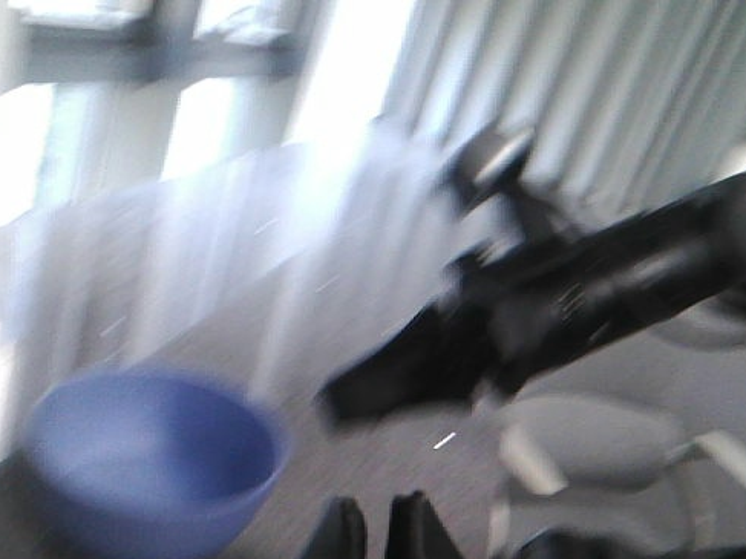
Query: Looking at the picture, what's the actual width of the lighter blue bowl seen at (157, 463)? No need to be exact.
Result: 14 centimeters
